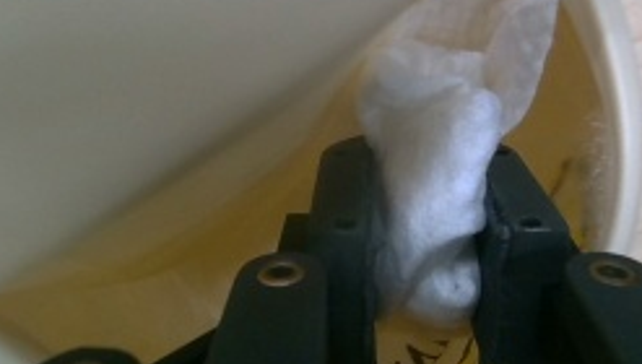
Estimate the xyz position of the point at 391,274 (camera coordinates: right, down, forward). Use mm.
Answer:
(11, 14, 89)

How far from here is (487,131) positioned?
89mm

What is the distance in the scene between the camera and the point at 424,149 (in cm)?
9.0

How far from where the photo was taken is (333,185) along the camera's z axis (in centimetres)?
8.9

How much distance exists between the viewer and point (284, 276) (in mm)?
73

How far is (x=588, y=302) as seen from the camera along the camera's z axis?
64 millimetres

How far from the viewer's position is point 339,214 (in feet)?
0.265

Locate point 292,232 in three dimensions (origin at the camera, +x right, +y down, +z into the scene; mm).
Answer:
(-4, 7, 85)

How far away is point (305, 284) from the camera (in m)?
0.070

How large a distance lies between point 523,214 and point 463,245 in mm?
12

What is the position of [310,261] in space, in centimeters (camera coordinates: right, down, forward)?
(-0.1, 1.0, 7.4)

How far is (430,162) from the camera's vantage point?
0.088 metres

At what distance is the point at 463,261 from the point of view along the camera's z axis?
0.287 ft
